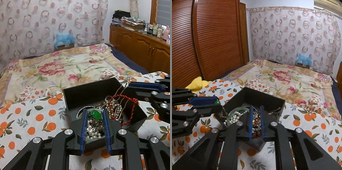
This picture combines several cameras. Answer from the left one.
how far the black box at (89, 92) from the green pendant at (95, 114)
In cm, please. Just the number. 12.5
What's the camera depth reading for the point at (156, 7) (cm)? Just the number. 115.0
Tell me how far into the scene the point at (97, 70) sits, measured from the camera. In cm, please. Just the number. 91.4
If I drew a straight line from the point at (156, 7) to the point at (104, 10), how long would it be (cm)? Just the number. 103.9
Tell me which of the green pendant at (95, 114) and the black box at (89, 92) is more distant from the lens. black box
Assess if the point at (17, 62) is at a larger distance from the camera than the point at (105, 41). nope
